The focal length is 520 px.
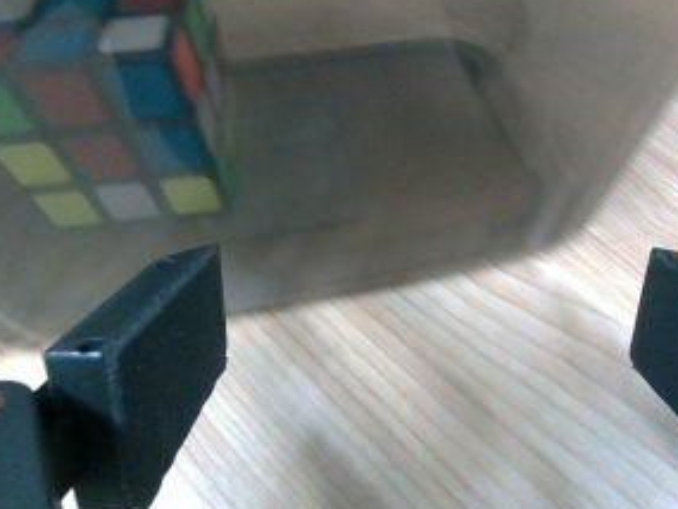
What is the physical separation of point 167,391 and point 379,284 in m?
0.086

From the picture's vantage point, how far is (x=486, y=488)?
0.385 ft

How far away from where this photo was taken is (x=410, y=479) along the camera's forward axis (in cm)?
12.0

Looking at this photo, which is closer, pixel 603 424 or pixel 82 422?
pixel 82 422

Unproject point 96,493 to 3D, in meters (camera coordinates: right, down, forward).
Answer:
(-0.031, 0.030, 0.068)

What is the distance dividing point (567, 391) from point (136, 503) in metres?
0.104

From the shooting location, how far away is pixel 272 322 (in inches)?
5.82

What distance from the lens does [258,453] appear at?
127 millimetres

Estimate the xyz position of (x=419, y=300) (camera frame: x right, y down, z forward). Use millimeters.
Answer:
(24, 13, 148)

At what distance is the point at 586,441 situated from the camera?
12.1 cm

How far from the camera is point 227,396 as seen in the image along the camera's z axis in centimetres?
13.6

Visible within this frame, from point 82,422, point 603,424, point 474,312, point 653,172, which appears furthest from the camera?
point 653,172

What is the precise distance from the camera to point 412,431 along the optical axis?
127 mm

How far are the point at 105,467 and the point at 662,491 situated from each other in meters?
0.117

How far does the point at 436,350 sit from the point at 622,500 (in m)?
0.055

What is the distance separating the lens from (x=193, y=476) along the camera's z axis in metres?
0.125

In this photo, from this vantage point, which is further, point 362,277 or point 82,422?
point 362,277

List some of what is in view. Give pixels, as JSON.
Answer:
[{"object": "colourful puzzle cube", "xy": [98, 98]}, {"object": "box wall", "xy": [386, 146]}]
